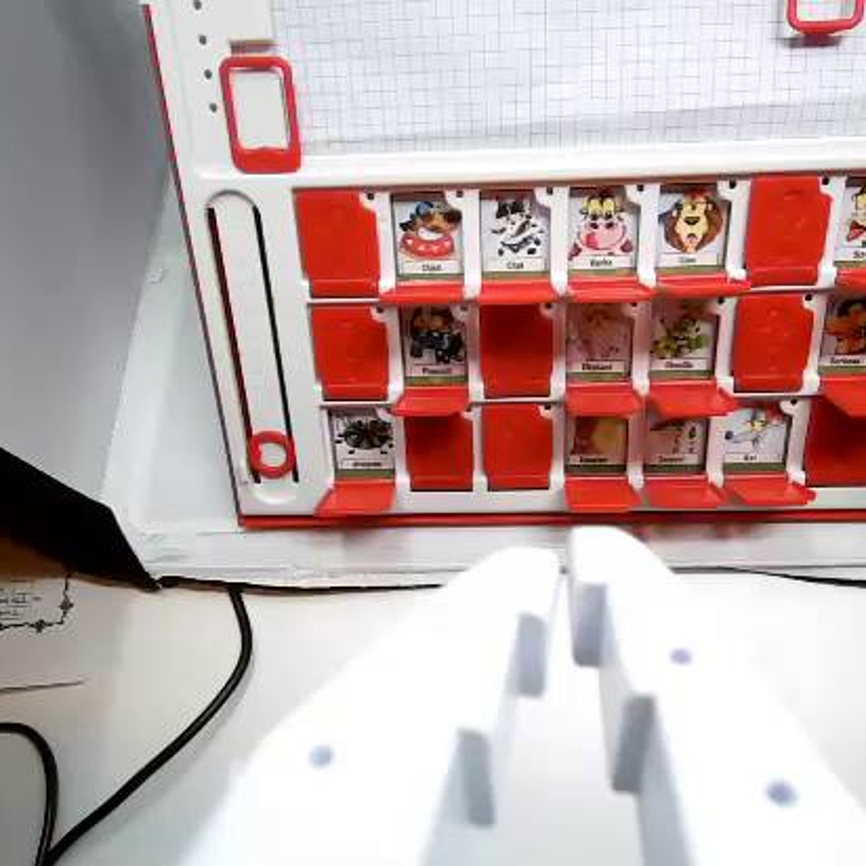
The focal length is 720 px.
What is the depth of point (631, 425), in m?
0.289
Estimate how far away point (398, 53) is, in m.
0.241
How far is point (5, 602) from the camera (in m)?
0.315
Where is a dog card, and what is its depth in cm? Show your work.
Location: (427, 225)
Endpoints: (426, 194), (426, 278)
Size in pixels = 278 - 194 = 84 px
Real size ~ 2.9 cm
Distance = focal length * real size / size in pixels = 720 * 2.9 / 84 = 24.9 cm
